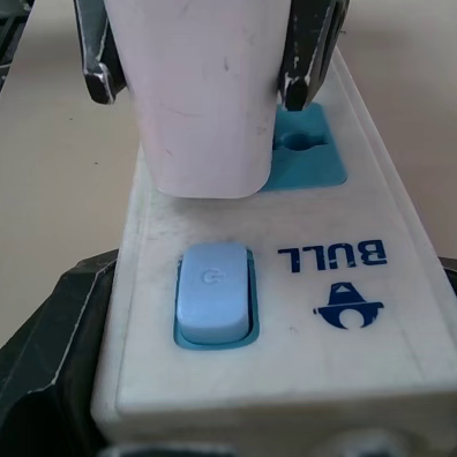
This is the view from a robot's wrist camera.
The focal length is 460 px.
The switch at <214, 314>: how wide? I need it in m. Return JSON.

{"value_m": 0.011}

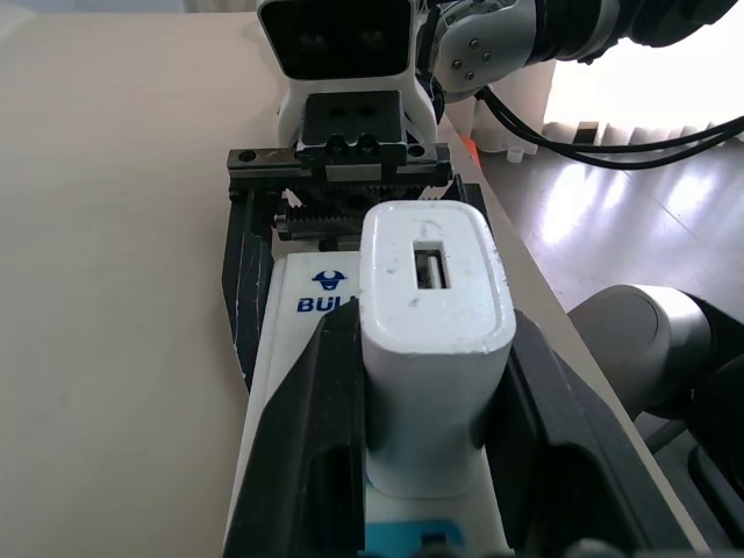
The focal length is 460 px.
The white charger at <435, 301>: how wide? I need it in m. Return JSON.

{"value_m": 0.021}

